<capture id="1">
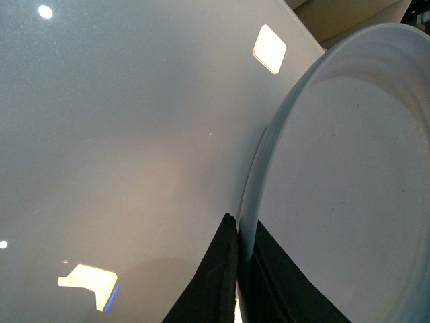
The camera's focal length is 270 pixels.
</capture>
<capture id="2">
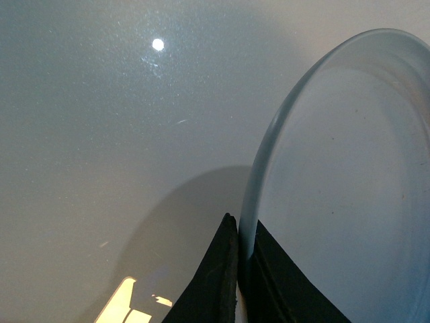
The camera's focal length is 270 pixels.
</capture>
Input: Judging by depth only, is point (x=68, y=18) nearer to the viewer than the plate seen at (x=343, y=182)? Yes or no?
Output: no
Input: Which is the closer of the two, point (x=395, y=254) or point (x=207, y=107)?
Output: point (x=395, y=254)
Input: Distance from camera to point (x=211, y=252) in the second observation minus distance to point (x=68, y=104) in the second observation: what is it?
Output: -9.9 cm
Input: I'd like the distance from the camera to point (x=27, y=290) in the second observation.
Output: 16.3 cm
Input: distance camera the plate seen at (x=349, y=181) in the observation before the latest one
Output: 14.6 cm
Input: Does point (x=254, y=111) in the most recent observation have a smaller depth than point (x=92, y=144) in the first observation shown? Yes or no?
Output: yes
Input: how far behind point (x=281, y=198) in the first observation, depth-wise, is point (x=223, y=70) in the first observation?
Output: 34.0 cm
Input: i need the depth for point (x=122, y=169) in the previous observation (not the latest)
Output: 35.5 cm
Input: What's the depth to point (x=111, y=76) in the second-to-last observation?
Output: 35.7 cm
